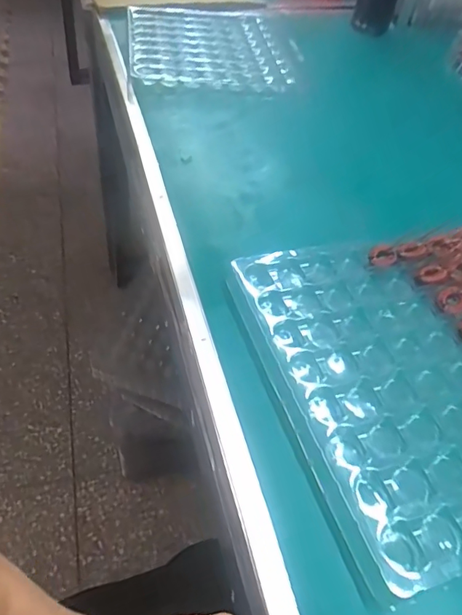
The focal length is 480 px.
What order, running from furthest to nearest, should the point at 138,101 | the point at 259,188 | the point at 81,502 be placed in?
the point at 81,502
the point at 138,101
the point at 259,188

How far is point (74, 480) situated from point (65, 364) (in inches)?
11.14

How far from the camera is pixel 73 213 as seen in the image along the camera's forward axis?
60.74 inches

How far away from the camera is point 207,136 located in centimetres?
63.8

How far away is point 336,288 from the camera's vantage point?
462 mm

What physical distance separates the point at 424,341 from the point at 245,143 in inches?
13.91

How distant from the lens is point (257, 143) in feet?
2.10

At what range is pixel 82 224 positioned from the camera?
4.914ft

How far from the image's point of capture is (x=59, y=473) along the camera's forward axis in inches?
39.58

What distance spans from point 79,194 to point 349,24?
101.9cm

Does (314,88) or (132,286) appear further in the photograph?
(132,286)

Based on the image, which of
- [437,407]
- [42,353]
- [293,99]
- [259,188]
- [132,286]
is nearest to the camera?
[437,407]

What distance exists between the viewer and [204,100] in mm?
704

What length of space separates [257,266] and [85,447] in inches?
30.55

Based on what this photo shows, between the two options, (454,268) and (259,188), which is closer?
(454,268)

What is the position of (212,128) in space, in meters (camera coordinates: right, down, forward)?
(-0.026, -0.248, 0.653)

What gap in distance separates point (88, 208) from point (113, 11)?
0.78m

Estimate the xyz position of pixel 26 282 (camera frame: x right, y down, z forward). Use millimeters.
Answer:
(-580, -70, 1307)

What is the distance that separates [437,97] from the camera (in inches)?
31.67

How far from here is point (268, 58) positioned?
2.626ft

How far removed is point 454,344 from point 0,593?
38.9cm

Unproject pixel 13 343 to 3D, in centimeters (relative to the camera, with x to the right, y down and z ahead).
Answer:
(-54.8, 9.1, 116.6)

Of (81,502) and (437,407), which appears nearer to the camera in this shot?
(437,407)
